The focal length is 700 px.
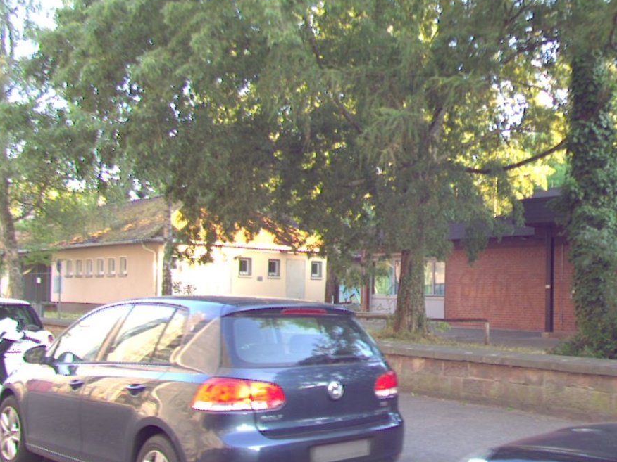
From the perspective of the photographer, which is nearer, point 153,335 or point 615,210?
point 153,335

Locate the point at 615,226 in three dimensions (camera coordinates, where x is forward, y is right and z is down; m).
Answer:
(11.17, 5.14, -0.10)

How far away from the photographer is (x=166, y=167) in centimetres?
1300

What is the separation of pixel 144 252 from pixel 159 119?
22009mm

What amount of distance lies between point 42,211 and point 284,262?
11.0 meters

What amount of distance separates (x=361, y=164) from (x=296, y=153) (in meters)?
2.57

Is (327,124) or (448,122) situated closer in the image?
(448,122)

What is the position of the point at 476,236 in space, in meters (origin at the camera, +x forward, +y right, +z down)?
(19.46, 4.76, 0.14)

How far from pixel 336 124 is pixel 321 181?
214cm

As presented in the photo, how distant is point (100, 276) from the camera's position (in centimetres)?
3585

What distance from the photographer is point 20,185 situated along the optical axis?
966 inches

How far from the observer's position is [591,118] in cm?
1136

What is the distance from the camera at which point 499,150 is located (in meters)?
20.2

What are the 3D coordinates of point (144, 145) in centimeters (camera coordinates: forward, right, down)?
(1057, -224, -116)

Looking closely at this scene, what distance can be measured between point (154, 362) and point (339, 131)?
8.78 m

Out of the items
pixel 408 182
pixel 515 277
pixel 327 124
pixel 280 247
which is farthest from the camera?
pixel 280 247

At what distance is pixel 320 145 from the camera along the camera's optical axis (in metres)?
12.3

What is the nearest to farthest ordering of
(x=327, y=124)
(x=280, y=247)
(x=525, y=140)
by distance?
(x=327, y=124), (x=525, y=140), (x=280, y=247)

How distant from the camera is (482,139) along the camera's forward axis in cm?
2167

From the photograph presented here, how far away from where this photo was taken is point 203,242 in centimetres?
1660

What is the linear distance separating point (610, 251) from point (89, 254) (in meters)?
30.3

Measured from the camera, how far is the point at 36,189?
92.1 feet

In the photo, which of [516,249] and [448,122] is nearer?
[448,122]
